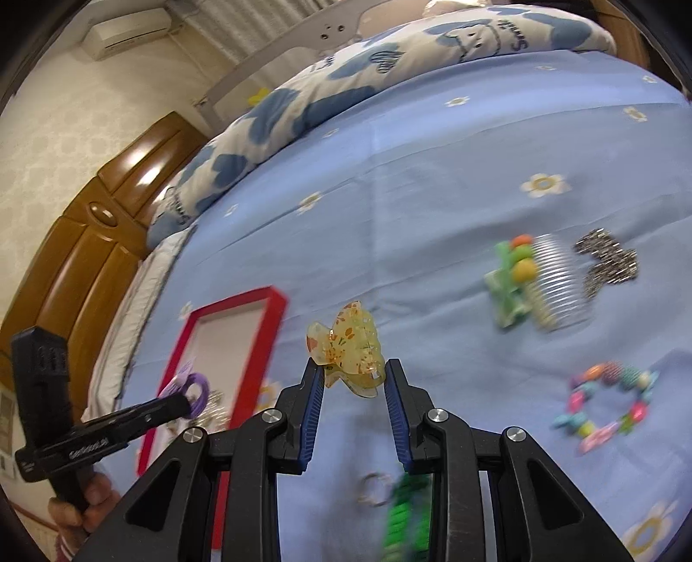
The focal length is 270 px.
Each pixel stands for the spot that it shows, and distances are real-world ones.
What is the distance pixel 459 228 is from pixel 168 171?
153.5cm

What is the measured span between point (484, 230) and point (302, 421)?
0.672ft

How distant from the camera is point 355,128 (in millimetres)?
510

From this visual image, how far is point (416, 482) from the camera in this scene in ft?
0.404

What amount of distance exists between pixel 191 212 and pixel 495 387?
1020 mm

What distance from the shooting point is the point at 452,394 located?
6.02 inches

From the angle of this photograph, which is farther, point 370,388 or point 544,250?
point 544,250

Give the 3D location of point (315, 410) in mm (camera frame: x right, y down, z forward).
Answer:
(-14, 44, 97)

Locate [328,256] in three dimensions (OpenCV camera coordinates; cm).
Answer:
(-2.6, -4.6, 29.8)

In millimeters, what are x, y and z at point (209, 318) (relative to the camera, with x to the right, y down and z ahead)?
(-224, 32, 377)

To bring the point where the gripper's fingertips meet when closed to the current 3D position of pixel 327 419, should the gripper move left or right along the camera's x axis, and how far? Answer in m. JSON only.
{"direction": "left", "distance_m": 0.020}

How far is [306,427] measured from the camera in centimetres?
8.2

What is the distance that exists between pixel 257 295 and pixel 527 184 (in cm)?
32.1

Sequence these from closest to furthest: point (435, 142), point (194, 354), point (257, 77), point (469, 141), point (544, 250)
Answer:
1. point (544, 250)
2. point (469, 141)
3. point (435, 142)
4. point (194, 354)
5. point (257, 77)

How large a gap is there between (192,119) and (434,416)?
6.561 ft

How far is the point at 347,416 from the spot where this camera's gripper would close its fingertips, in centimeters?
7.2

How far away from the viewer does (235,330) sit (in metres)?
0.321

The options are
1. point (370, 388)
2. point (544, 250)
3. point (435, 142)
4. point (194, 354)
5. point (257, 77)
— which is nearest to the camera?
point (370, 388)

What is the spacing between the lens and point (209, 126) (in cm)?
131.1

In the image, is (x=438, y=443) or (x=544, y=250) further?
(x=544, y=250)

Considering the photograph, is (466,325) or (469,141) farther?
(469,141)

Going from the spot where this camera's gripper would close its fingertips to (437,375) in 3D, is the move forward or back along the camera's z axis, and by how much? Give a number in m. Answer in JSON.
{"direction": "forward", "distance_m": 0.036}

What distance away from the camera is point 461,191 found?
0.244 meters

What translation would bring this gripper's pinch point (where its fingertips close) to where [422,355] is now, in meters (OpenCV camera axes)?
(0.048, 0.004, 0.051)

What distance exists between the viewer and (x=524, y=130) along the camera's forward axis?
0.243m

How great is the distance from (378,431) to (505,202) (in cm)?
22.2

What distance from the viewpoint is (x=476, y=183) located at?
0.239 meters
